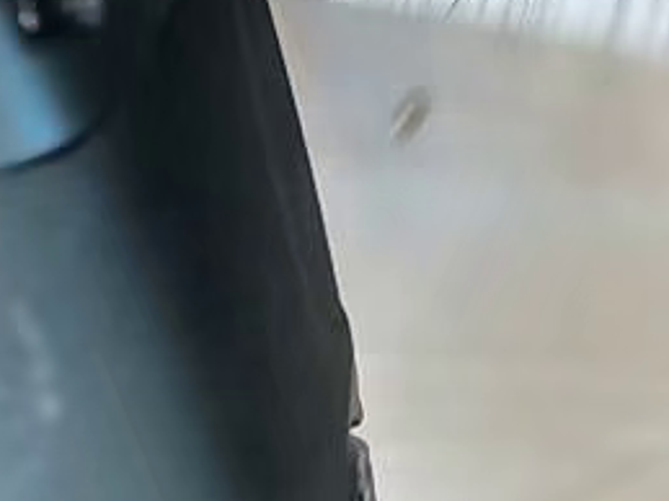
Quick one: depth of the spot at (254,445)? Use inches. Approx. 2.6 in.
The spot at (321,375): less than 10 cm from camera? Yes.
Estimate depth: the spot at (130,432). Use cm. Approx. 6.0 cm.
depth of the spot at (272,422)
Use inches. Approx. 2.7 in.
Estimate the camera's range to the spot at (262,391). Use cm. Approx. 6.6 cm.
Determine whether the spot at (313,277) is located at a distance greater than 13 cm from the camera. No.
